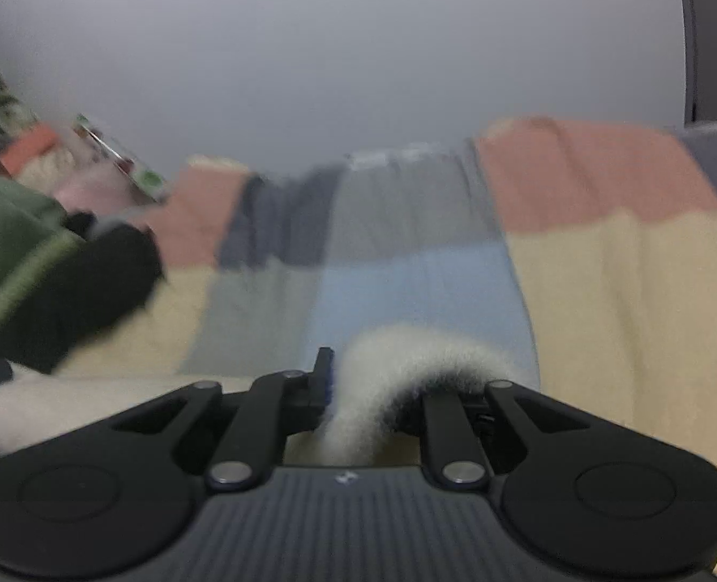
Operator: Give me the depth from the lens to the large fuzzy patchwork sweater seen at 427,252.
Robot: I'd estimate 327 millimetres.
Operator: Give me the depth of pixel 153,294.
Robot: I'd estimate 430 millimetres.
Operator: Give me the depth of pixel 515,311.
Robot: I'd estimate 254 millimetres.
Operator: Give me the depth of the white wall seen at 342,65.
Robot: I'd estimate 1309 millimetres.
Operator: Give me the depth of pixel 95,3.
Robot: I'd estimate 1089 millimetres.
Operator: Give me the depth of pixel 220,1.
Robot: I'd estimate 1142 millimetres.
